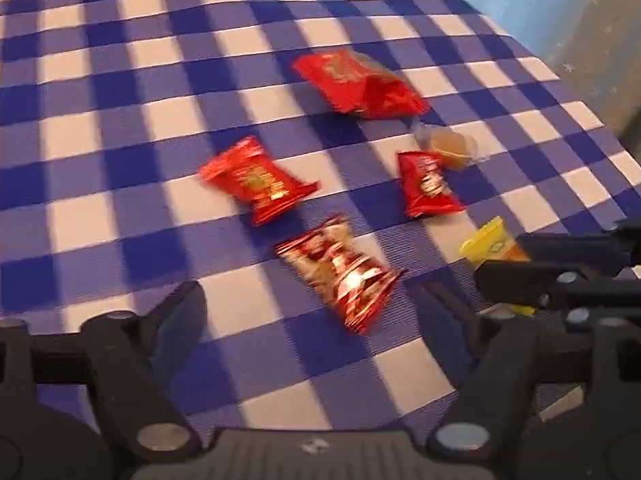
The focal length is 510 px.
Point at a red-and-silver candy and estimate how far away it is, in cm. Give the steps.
Pixel: (338, 272)
Endpoints: (311, 230), (382, 307)
Size in pixels = √((382 - 311)² + (307 - 230)²) = 105 px
Real size ≈ 4.5 cm
Depth = focal length × real size / size in pixels = 510 × 4.5 / 105 = 21.9 cm
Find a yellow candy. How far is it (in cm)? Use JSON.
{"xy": [488, 244], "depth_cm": 21.3}
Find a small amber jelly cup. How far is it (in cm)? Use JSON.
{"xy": [451, 144], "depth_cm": 27.3}
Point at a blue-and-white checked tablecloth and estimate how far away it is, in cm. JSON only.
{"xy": [53, 117], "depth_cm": 24.3}
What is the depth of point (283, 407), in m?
0.17
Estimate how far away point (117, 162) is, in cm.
23.3
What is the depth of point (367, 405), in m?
0.18
